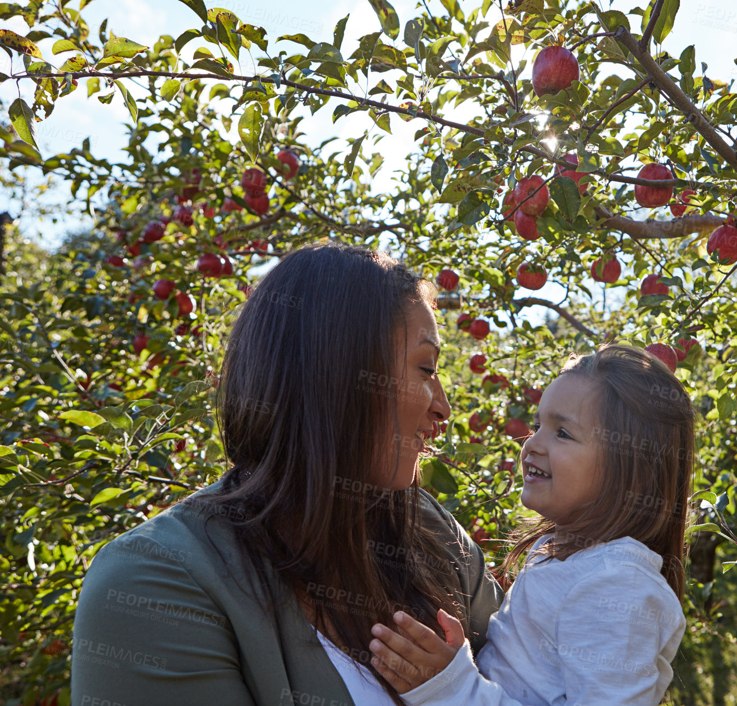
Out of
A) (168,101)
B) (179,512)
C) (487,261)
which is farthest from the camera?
(487,261)

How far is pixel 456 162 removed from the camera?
1554 millimetres

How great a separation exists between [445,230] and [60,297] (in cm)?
230

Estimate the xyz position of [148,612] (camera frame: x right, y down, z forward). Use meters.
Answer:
(-0.31, 0.36, 0.89)

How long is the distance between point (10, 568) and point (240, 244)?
1.80 metres

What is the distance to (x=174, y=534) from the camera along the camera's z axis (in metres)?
1.00

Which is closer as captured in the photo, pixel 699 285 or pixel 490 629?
pixel 490 629

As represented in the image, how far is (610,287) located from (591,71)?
3.94 ft

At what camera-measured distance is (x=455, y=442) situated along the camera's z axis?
7.15 ft

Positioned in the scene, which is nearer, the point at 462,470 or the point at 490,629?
the point at 490,629

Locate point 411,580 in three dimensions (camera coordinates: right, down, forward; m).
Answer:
(0.09, 0.46, 1.28)

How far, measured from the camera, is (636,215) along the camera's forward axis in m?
3.18

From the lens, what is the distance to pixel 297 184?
2972 millimetres

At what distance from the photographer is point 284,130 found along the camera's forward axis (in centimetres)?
294

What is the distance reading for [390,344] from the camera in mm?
1218

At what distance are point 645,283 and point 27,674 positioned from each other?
2968 mm

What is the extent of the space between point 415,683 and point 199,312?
1843mm

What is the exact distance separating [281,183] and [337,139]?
1.96 ft

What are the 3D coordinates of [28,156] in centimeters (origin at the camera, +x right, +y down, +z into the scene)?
(-124, -72, 233)

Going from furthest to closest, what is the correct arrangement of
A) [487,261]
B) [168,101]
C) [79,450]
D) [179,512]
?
[487,261]
[79,450]
[168,101]
[179,512]

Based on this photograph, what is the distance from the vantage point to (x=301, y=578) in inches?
42.9

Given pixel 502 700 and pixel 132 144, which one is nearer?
pixel 502 700

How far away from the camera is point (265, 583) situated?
104 cm
